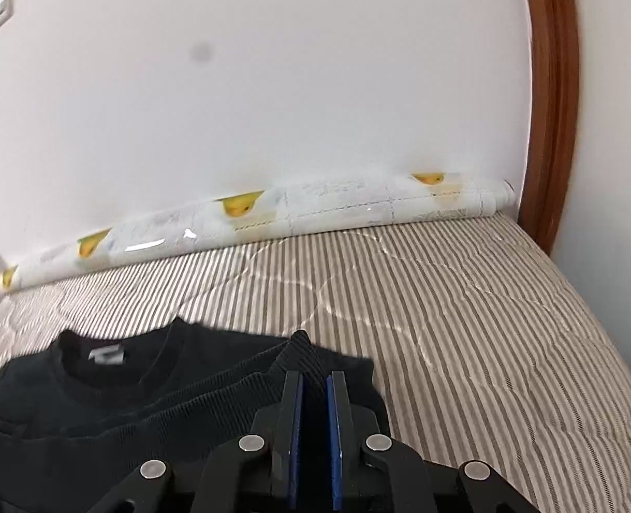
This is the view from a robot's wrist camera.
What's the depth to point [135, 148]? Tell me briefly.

About 36.5 cm from the camera.

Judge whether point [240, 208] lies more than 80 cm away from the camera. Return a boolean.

false

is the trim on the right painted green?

no, it's brown

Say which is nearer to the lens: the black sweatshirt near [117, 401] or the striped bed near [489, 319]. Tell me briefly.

The nearer one is the black sweatshirt.

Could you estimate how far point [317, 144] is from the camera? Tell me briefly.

Roughly 39.0 cm from the viewpoint.

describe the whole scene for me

A striped, quilted bed-like surface sits against a plain white wall, with a long shiny white roll patterned with yellow along its back edge. A dark garment is spread out at the lower left, and the gripper's jaws reach in from the bottom. Curved brown trim runs down the wall at the right.

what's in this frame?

A black gripper is over a dark garment lying on a striped quilted surface, with a white roll with yellow patches along the wall behind it.

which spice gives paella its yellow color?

saffron

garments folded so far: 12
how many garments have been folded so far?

12 garments

